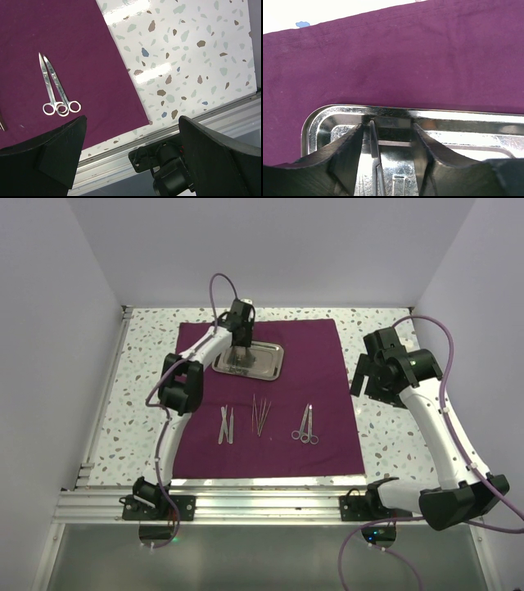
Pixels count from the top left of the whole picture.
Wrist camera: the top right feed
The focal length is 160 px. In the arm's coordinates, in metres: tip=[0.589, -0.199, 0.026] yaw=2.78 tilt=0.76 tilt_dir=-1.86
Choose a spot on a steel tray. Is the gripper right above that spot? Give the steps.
Steel tray: pixel (316, 118)
Spot straight below the gripper: (387, 125)
Gap right in the image ≈ -0.069 m
Gap up in the image ≈ 0.005 m
Image right, in the arm's axes = (cos(yaw), sin(yaw)) = (cos(2.78), sin(2.78)) = (-0.935, 0.354)
Image up, in the arm's axes = (-sin(yaw), cos(yaw)) = (-0.354, -0.935)
Move = gap right × image right + gap up × image up = -0.069 × (-0.935, 0.354) + 0.005 × (-0.354, -0.935) = (0.063, -0.029) m
New position = tip + move = (0.589, -0.199) + (0.063, -0.029) = (0.652, -0.228) m
Distance to move = √(0.063² + (-0.029)²) = 0.069 m
Lined up (within 0.02 m)? 0.069 ≥ 0.02, so no
